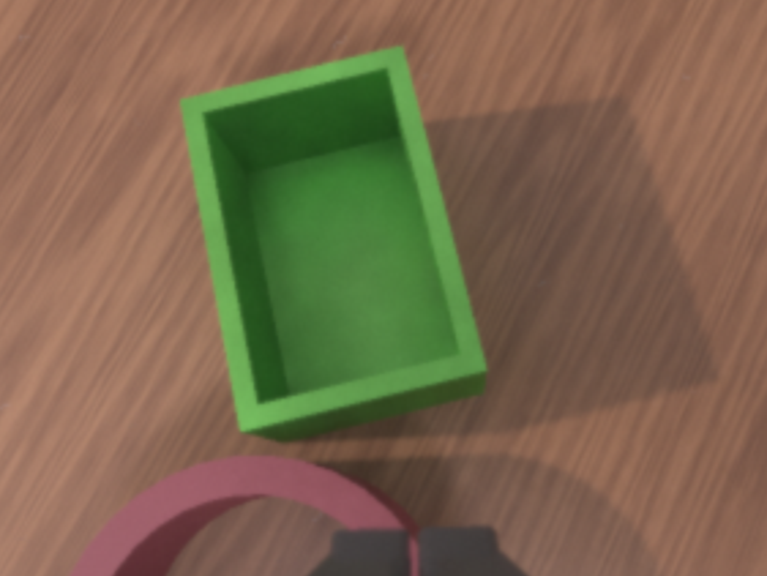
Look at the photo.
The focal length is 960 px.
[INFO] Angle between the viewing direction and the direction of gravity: 13°
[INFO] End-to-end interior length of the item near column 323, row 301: 7.7 centimeters
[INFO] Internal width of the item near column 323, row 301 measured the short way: 4.9 centimeters
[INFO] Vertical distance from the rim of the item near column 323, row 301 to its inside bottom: 4.9 centimeters
